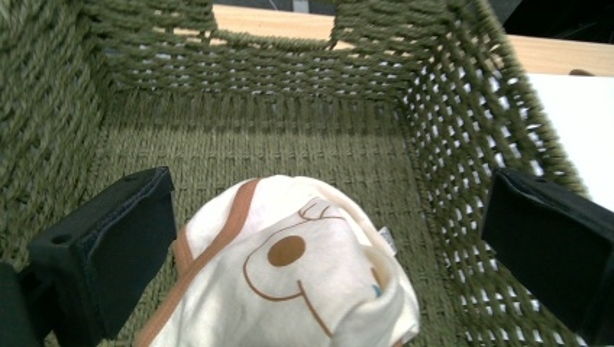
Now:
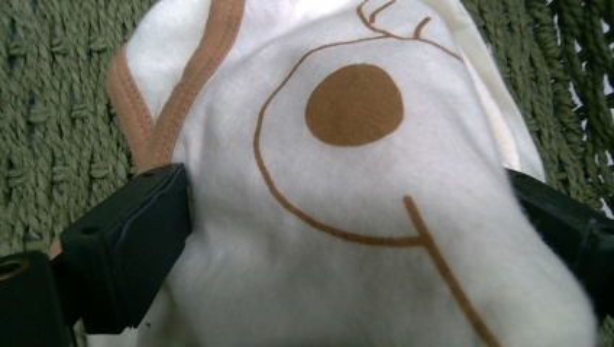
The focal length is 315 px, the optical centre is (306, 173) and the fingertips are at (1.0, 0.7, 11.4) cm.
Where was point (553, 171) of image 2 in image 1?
[436, 306]
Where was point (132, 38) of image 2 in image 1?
[191, 219]
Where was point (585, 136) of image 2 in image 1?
[453, 284]
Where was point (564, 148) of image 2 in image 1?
[442, 291]
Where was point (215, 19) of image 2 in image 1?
[231, 217]
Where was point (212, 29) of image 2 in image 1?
[229, 222]
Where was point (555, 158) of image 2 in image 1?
[437, 298]
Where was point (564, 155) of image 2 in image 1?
[441, 296]
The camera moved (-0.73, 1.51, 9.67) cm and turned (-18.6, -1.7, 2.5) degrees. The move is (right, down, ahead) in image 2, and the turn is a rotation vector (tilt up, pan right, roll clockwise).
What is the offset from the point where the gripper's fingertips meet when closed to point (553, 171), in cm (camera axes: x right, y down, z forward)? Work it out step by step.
Same point in image 1: (436, 306)
Lens distortion: small
With the camera's turn undone = (436, 306) rotated by (18.6, 1.7, -2.5) degrees = (440, 192)
Parallax in x = 440 − 553 = -113 px
Pixels from centre = 440 − 306 = 134 px
Depth = (focal length × move right − pixels from centre × move ahead) / parallax = (315 × (-0.73) − 134 × 9.67) / (-113) = (-229.95 − 1295.78) / (-113) = -1525.73 / (-113) = 13.5 cm
Right of the camera = (x − centre x) × depth / focal length = (553 − 306) × 13.5 / 315 = 10.6 cm
Down from the camera = (y − centre y) × depth / focal length = (171 − 173) × 13.5 / 315 = -0.1 cm
From the fingertips = (right, down, depth) − fingertips = (10.6, -0.1, 13.5) − (1.0, 0.7, 11.4) = (9.6, -0.8, 2.1) cm
Is that point where the fingertips would close? no
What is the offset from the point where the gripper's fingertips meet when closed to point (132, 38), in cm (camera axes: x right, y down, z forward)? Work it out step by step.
Same point in image 1: (191, 219)
Lens distortion: small
With the camera's turn undone = (191, 219) rotated by (18.6, 1.7, -2.5) degrees = (201, 121)
Parallax in y = 121 − 38 = 83 px
Pixels from centre = 121 − 173 = -52 px
Depth = (focal length × move down − pixels from centre × move ahead) / parallax = (315 × 1.51 − (-52) × 9.67) / 83 = (475.65 − (-502.84)) / 83 = 978.49 / 83 = 11.8 cm
Right of the camera = (x − centre x) × depth / focal length = (132 − 306) × 11.8 / 315 = -6.5 cm
Down from the camera = (y − centre y) × depth / focal length = (38 − 173) × 11.8 / 315 = -5.1 cm
From the fingertips = (right, down, depth) − fingertips = (-6.5, -5.1, 11.8) − (1.0, 0.7, 11.4) = (-7.5, -5.8, 0.4) cm
Is that point where the fingertips would close? no
